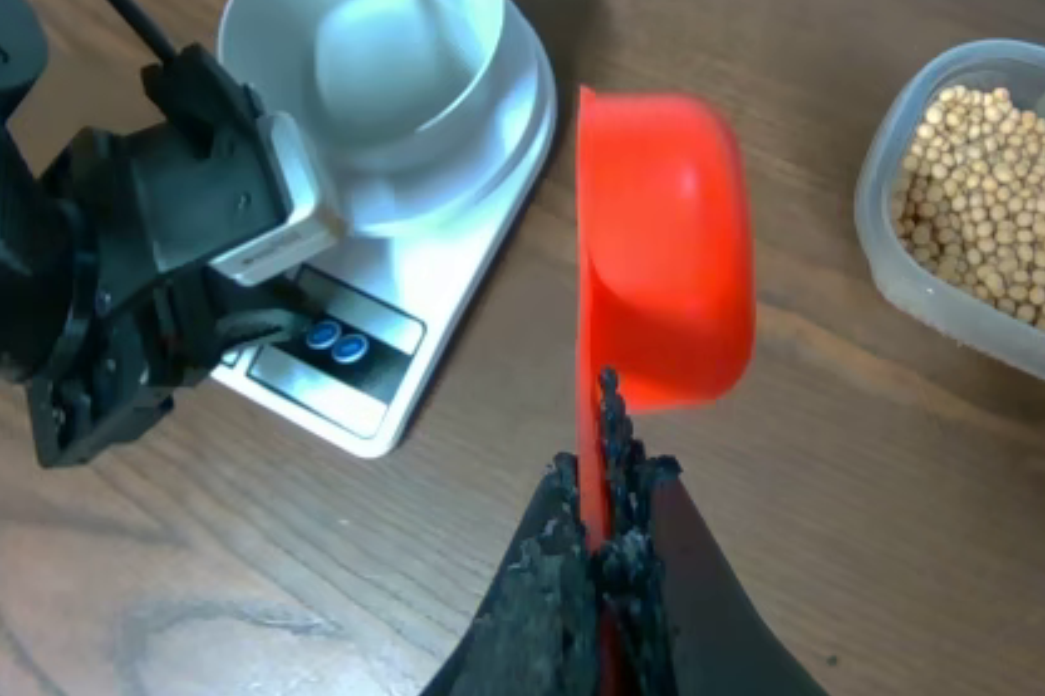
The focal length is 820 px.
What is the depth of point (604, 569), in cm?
7.2
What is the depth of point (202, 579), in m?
0.345
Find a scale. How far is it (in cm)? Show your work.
Location: (340, 378)
Edge pixels: (295, 423), (544, 54)
Apparent span = √((544 − 295)² + (423 − 54)²) = 445 px
True span ≈ 19.7 cm
Distance from the camera = focal length × true span ÷ apparent span = 820 × 19.7 ÷ 445 = 36.3 cm
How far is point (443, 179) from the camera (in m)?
0.353
